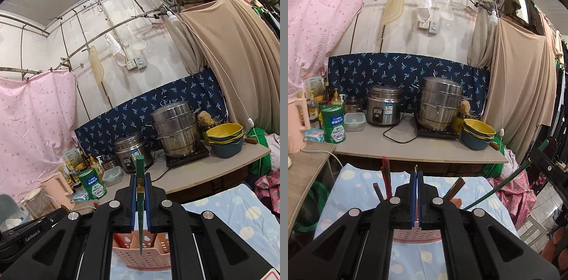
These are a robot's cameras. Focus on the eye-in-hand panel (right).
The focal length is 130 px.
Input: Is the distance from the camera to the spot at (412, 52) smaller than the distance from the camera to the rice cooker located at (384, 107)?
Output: no
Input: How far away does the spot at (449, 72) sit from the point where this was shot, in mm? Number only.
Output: 1006
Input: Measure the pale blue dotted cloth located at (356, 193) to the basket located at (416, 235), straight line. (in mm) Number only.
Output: 256
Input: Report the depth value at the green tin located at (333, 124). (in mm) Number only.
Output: 521
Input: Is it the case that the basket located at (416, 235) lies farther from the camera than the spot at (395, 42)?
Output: no
